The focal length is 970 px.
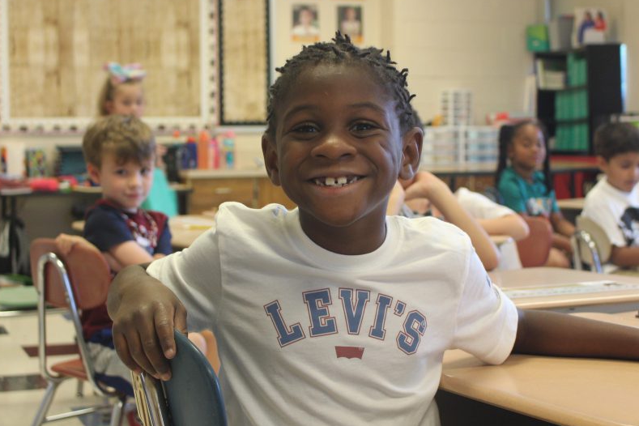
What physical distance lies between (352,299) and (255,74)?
6515 millimetres

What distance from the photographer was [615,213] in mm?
3699

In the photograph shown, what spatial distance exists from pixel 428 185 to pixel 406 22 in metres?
5.44

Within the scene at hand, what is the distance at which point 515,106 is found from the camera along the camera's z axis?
8.38 meters

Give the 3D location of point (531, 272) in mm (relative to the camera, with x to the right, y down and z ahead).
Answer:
(554, 155, 2519)

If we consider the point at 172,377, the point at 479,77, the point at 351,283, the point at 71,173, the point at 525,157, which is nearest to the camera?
the point at 172,377

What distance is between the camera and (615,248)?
3643mm

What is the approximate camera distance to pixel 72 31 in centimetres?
718

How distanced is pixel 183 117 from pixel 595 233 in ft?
14.5

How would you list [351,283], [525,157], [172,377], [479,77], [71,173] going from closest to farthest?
[172,377] < [351,283] < [525,157] < [71,173] < [479,77]

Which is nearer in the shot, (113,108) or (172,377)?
(172,377)

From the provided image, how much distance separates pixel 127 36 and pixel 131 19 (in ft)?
0.42

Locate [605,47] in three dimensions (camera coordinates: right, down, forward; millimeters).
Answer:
(2283, -1323, 7678)

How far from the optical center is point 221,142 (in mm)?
7321

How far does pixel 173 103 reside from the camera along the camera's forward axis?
294 inches

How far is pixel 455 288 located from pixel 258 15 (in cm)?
656

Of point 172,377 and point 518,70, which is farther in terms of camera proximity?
point 518,70

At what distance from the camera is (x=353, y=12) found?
793 centimetres

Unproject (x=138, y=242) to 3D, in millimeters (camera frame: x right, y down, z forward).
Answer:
(-493, 81, 2640)

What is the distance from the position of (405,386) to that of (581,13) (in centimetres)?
712

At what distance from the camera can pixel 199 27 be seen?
7.47 m

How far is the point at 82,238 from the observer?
253 cm

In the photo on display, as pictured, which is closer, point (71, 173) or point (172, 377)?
point (172, 377)
